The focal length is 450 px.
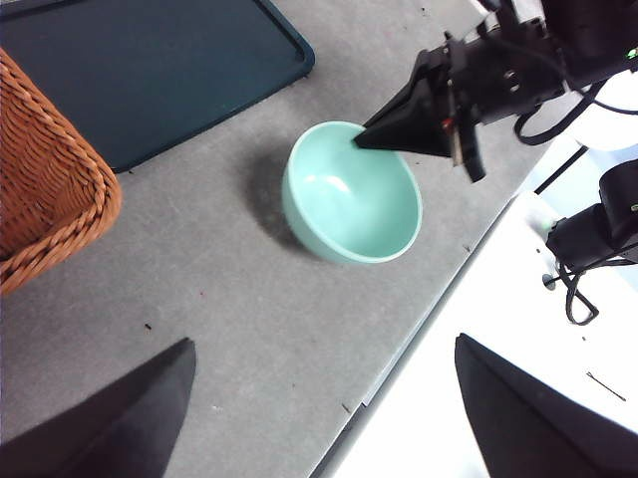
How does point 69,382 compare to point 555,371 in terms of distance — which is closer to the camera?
point 69,382

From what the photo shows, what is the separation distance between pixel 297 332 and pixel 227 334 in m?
0.06

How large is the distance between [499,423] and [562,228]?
49.7cm

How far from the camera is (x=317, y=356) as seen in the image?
0.36 meters

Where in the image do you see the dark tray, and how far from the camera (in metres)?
(151,70), 0.389 metres

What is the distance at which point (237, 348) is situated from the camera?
0.33 m

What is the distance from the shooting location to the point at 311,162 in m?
0.39

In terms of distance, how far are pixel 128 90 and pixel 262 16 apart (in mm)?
180

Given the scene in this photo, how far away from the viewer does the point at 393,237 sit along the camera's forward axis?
37.9 cm

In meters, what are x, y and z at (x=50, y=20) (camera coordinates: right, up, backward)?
(-0.224, 0.178, -0.366)

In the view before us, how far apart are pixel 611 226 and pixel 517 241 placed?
9.3 cm

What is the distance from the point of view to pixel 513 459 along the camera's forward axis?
0.298ft

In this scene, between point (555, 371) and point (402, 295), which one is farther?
point (555, 371)

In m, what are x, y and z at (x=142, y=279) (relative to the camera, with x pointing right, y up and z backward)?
(-0.131, -0.028, -0.323)

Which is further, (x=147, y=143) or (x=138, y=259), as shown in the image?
(x=147, y=143)

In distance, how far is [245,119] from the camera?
41.9 cm

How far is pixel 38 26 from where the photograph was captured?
0.36 m

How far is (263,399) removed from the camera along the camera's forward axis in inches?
12.84
